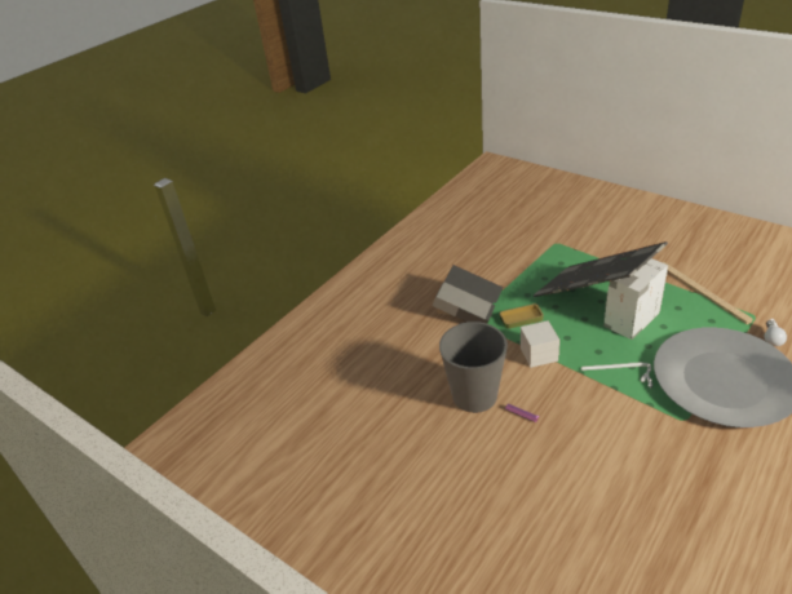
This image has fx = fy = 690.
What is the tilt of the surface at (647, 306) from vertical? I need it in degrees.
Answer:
0
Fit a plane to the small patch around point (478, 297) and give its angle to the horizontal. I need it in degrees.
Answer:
20
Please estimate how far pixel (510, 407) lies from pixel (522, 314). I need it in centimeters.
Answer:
20
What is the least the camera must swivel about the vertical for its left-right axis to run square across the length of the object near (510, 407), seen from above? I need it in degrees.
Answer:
50
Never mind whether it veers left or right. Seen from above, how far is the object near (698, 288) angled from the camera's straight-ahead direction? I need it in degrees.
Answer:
24
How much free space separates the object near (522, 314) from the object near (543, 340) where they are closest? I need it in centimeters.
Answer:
5
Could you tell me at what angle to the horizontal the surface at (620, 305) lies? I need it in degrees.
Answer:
90
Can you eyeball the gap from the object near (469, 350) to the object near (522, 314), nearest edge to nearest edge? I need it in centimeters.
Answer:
12
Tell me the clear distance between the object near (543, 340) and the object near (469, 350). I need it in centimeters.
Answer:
6
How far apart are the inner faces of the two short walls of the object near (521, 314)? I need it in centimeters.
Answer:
6
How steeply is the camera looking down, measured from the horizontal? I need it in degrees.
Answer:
39
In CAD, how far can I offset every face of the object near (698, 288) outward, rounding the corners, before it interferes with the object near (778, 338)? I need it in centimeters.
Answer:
2
